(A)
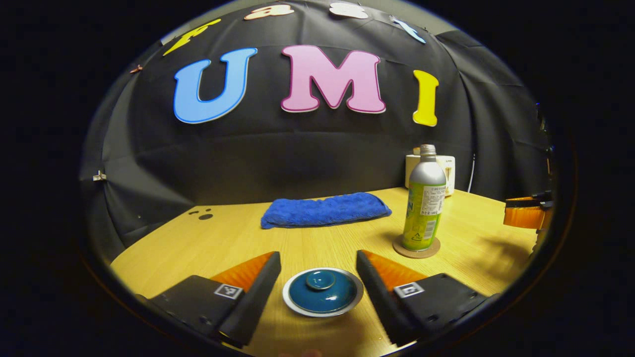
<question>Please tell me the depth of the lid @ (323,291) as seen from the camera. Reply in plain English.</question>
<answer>Looks like 0.103m.</answer>
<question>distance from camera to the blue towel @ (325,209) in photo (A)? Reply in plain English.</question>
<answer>Estimated at 0.431m.</answer>
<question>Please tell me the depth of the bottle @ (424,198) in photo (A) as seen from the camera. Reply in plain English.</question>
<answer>0.192m.</answer>
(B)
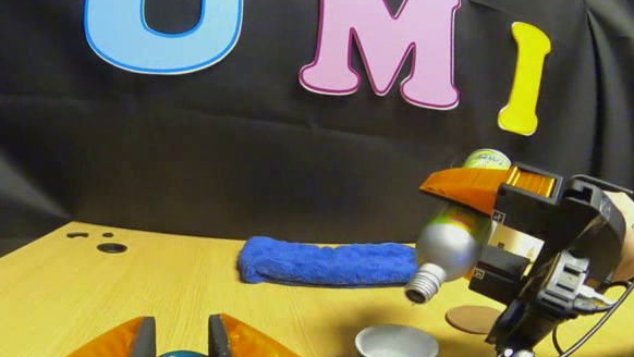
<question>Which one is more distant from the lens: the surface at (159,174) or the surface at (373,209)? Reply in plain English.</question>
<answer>My answer is the surface at (373,209).</answer>
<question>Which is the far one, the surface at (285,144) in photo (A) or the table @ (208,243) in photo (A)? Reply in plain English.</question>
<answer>The farther one is the surface at (285,144) in photo (A).</answer>
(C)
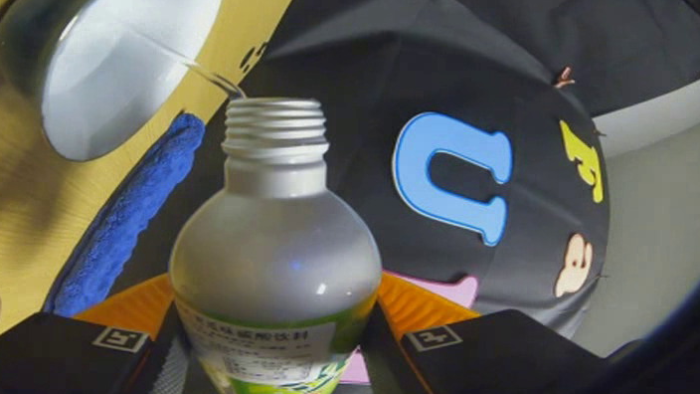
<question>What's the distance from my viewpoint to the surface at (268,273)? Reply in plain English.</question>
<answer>It's roughly 0.076m from the lens.</answer>
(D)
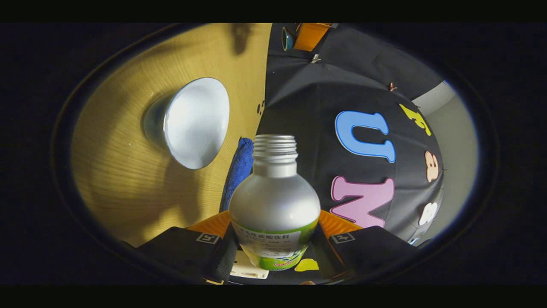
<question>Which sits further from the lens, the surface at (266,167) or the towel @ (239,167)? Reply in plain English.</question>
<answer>That would be the towel @ (239,167).</answer>
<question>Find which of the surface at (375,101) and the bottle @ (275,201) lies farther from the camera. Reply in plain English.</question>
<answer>The more distant is the surface at (375,101).</answer>
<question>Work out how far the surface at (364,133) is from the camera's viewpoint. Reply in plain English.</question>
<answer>About 0.516m from the camera.</answer>
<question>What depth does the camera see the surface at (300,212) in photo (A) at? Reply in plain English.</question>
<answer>0.407m.</answer>
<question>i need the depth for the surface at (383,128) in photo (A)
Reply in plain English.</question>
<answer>0.515m or so.</answer>
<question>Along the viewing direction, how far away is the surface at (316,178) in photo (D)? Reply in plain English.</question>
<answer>About 0.510m.</answer>
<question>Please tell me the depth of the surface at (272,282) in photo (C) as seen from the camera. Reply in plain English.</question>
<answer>I'd estimate 0.076m.</answer>
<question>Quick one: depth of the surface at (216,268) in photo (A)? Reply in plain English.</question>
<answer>I'd say 0.196m.</answer>
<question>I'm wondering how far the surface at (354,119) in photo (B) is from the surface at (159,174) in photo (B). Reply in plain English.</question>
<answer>Somewhere around 0.396m.</answer>
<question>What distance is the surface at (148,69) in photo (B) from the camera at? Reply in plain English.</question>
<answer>0.525m or so.</answer>
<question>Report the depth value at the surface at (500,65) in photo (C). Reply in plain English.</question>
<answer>0.727m.</answer>
